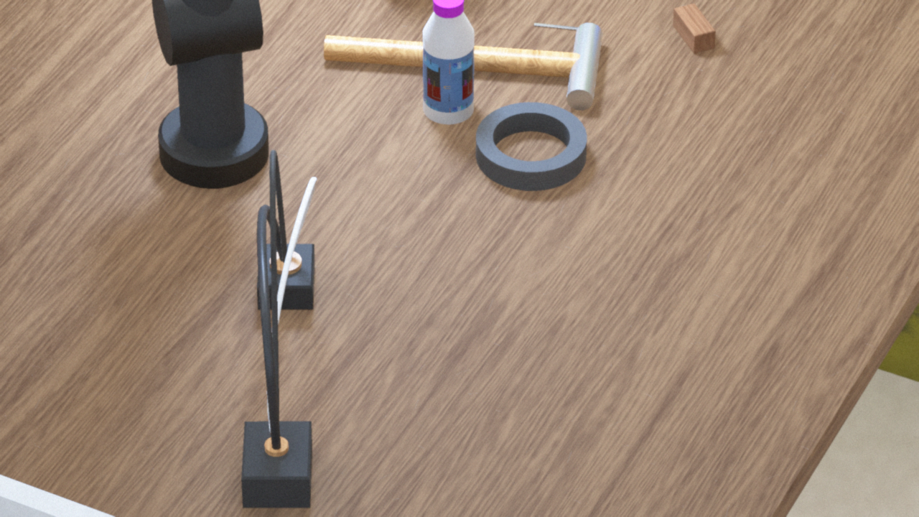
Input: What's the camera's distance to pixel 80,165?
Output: 3.79 metres.
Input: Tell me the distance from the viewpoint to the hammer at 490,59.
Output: 3.89 metres.
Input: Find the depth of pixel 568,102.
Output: 3.85 metres.
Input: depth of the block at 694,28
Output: 3.92 metres.
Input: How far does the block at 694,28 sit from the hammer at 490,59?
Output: 0.21 metres.
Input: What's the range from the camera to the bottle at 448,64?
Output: 3.79 metres.
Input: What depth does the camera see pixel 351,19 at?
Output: 3.97 metres.
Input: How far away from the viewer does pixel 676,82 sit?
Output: 3.89 metres.
